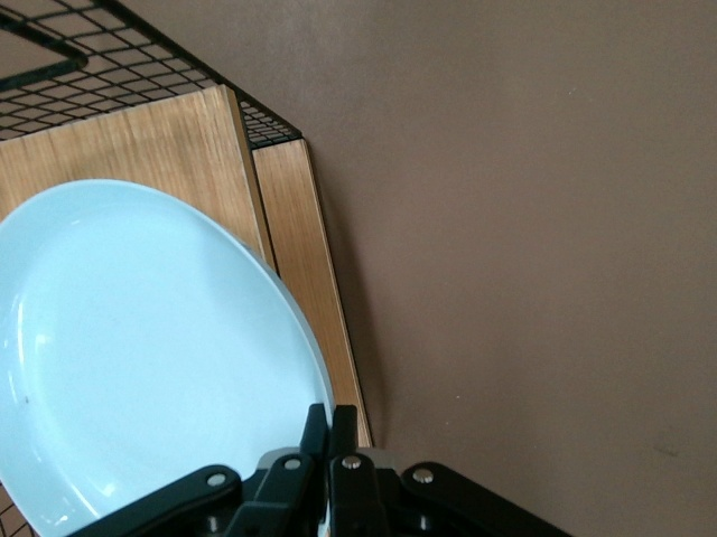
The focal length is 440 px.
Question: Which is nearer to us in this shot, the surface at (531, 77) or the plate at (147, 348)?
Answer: The plate at (147, 348).

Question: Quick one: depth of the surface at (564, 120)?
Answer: 32 cm.

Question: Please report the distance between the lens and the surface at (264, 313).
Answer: 15 cm.

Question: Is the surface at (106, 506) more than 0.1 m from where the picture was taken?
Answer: Yes.

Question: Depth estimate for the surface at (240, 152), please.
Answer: 19 cm.

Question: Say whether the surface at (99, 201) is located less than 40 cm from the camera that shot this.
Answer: Yes.

